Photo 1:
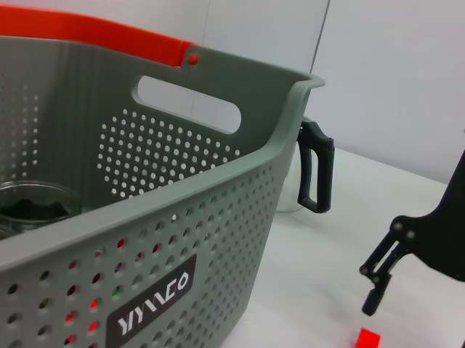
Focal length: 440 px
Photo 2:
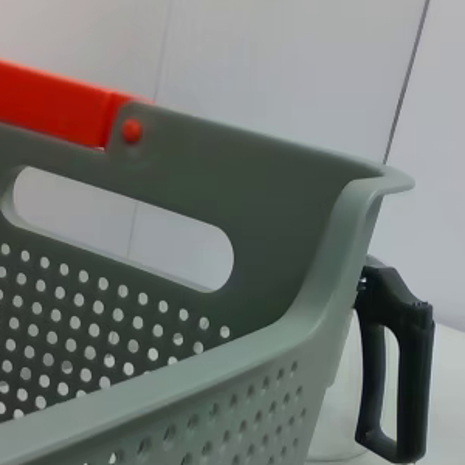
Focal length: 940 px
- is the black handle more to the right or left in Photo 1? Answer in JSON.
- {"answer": "right"}
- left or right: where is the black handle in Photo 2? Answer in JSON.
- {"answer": "right"}
